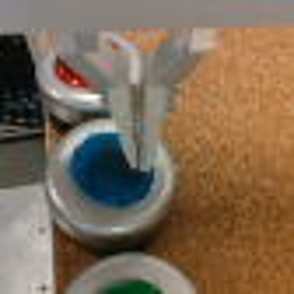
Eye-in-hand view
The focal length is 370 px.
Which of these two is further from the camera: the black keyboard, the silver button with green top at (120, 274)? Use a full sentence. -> Depth comparison of the black keyboard and the silver button with green top at (120, 274): the farther is the black keyboard.
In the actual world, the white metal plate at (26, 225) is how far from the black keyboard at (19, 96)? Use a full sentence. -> The white metal plate at (26, 225) and the black keyboard at (19, 96) are 137.3 centimetres apart.
